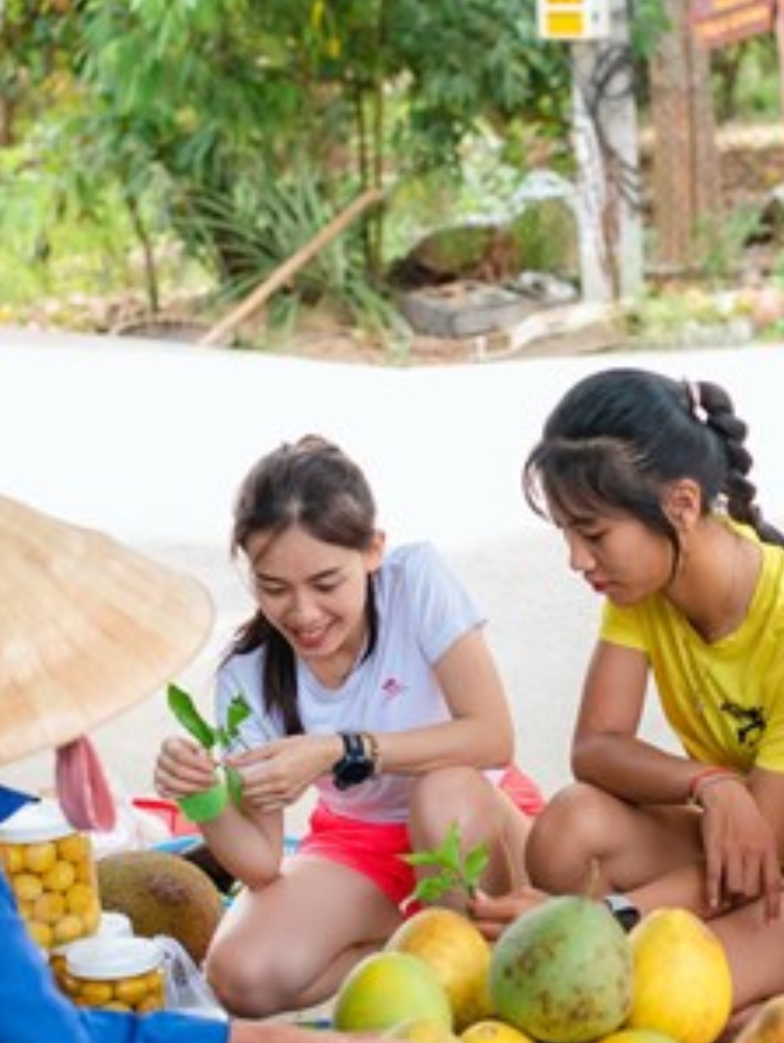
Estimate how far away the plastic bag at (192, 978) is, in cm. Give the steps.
Edges: (157, 934), (203, 1017)
Physical size ≈ 12.7 cm
Apparent size = √((203 - 157)² + (1017 - 934)²) = 95 px
Focal length ≈ 2400 px
Distance from the camera = focal length × physical size / apparent size = 2400 × 12.7 / 95 = 320.8 cm
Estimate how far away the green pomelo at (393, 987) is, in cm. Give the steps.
Edges: (332, 1009), (453, 1009)
Physical size ≈ 13.7 cm
Apparent size = 453 - 332 = 121 px
Distance from the camera = focal length × physical size / apparent size = 2400 × 13.7 / 121 = 271.7 cm
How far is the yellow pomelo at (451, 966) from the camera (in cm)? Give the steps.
Edges: (406, 919), (488, 1012)
Physical size ≈ 15.0 cm
Apparent size = √((488 - 406)² + (1012 - 919)²) = 124 px
Distance from the camera = focal length × physical size / apparent size = 2400 × 15.0 / 124 = 290.3 cm
